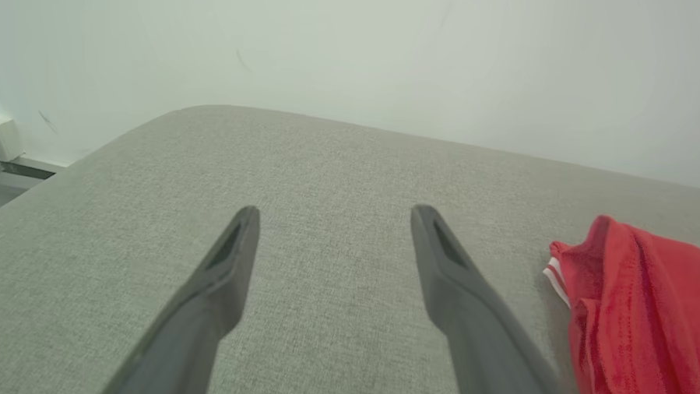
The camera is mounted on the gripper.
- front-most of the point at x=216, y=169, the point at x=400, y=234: the point at x=400, y=234
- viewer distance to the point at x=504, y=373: 2.5 in
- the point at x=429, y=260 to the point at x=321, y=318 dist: 5.5 in
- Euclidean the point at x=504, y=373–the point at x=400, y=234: 8.5 in
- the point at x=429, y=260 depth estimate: 3.6 in
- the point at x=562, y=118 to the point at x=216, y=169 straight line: 20.4 in
